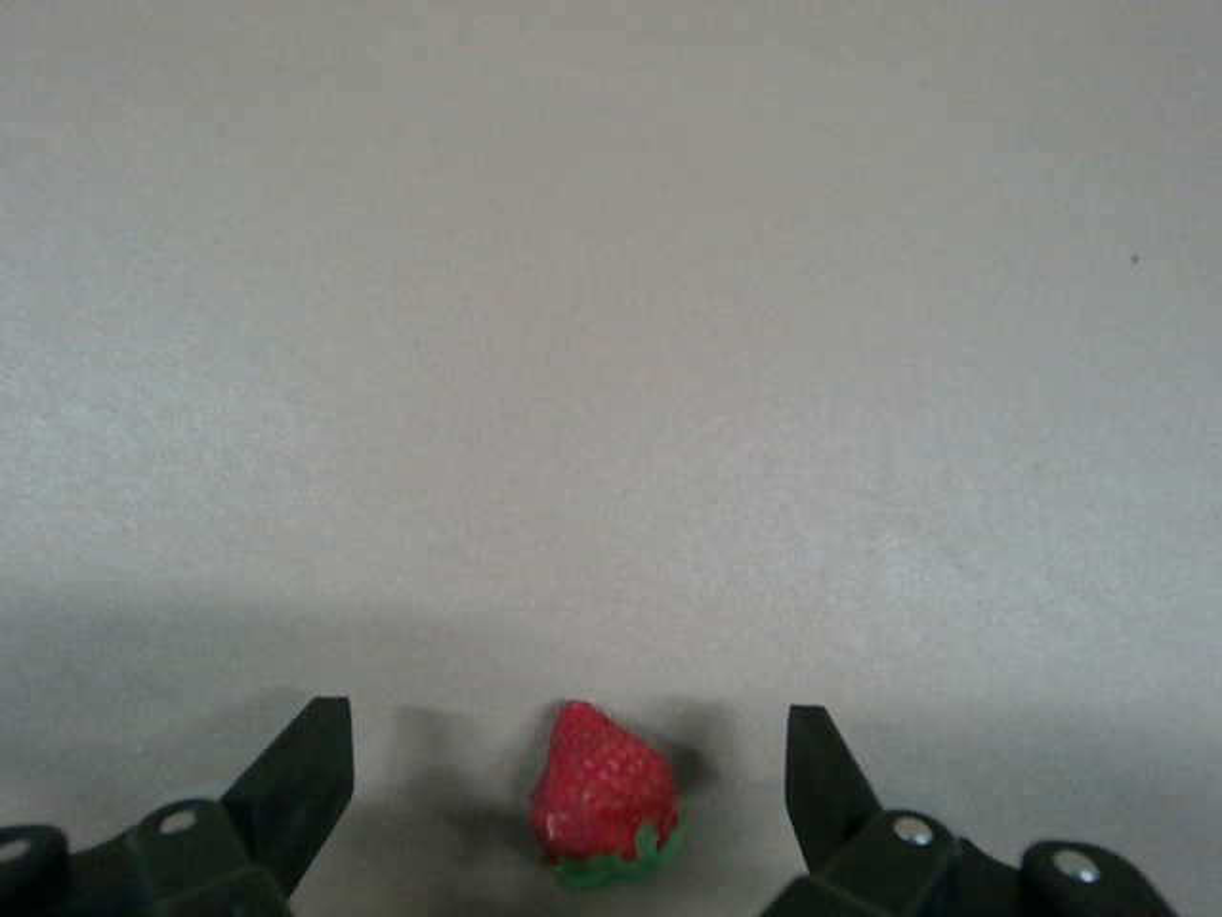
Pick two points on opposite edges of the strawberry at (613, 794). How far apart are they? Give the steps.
Real span ≈ 3.0 cm
Endpoints: (531, 794), (676, 794)
Apparent span = 676 - 531 = 145 px
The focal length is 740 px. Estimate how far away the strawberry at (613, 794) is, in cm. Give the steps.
Distance from the camera = focal length * real span / apparent span = 740 * 3.0 / 145 = 15.3 cm
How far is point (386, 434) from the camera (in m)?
0.174
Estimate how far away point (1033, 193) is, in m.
0.201
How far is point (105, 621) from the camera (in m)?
0.162
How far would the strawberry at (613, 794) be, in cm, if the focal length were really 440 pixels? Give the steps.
Distance from the camera = focal length * real span / apparent span = 440 * 3.0 / 145 = 9.1 cm
